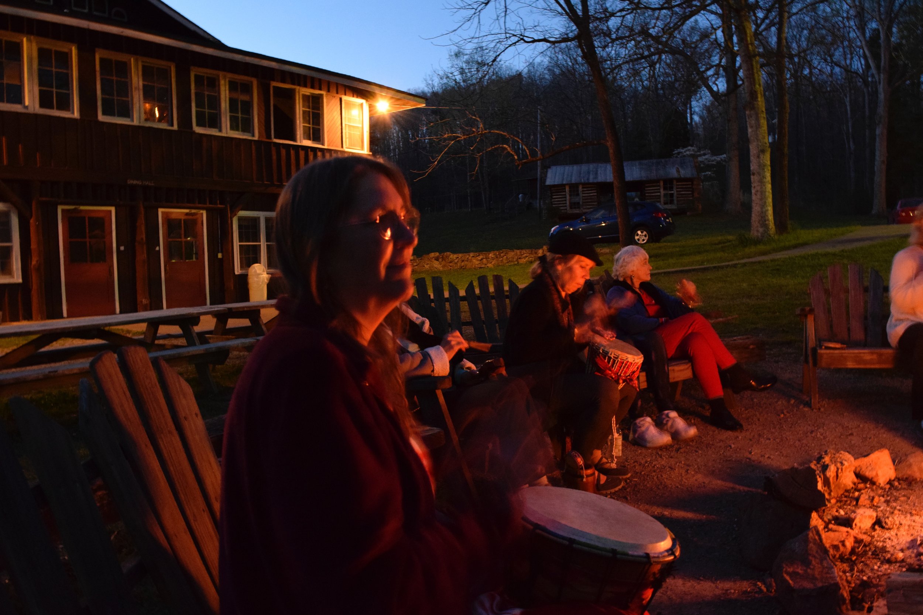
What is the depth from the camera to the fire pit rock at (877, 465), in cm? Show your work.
Edges: (854, 473), (890, 457)
Physical size across the line of sight ~ 23.8 cm
Size in pixels = sqrt((890 - 854)**2 + (473 - 457)**2) = 39 px
Focal length ~ 740 px
Depth = focal length * physical size / size in pixels = 740 * 23.8 / 39 = 451.6 cm
